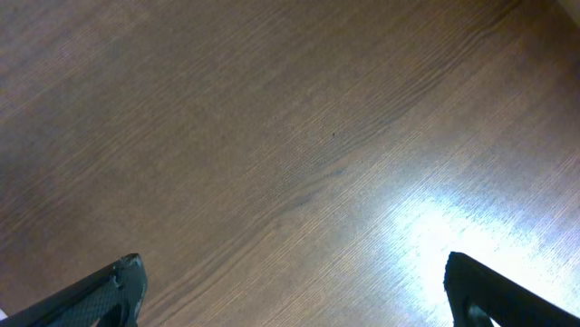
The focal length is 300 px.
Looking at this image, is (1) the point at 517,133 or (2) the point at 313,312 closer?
(2) the point at 313,312

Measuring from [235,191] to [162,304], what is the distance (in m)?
0.141

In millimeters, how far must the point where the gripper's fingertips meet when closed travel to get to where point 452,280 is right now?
52

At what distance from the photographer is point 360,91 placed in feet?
1.166

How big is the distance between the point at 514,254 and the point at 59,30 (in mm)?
596

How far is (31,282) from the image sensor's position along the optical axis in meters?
0.298

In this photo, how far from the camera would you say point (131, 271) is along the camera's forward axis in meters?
0.088

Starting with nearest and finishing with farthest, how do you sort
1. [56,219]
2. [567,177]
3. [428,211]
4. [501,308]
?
[501,308] → [56,219] → [428,211] → [567,177]

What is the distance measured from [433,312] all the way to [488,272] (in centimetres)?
32.8

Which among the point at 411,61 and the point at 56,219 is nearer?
the point at 56,219

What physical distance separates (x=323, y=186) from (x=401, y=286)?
5.85 inches

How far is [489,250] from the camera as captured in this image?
358 mm

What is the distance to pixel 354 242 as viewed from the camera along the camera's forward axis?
0.339 m

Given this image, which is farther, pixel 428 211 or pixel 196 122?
pixel 428 211

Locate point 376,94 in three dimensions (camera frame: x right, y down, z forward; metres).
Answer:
(0.109, -0.083, 0.357)

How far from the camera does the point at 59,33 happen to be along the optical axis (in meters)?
0.322

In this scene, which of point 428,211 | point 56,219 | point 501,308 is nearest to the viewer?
point 501,308

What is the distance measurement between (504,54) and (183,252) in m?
0.468

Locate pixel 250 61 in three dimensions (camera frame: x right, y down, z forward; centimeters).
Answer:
(-4.3, -11.8, 34.3)

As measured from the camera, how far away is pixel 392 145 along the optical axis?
35.4 centimetres

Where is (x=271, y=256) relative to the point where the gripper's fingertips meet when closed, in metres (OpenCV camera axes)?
(-0.018, 0.070, 0.232)

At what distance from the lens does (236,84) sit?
33.9 cm

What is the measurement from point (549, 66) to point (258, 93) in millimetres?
389

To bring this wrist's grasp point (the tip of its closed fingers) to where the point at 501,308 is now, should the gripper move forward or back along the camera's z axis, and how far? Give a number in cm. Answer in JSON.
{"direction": "back", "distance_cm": 2.5}

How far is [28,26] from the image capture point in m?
0.319

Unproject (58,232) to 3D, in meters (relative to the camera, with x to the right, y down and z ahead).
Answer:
(-0.240, 0.073, 0.305)

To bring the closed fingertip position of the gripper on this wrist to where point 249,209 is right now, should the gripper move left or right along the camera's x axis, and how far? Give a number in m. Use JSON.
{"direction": "left", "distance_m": 0.042}
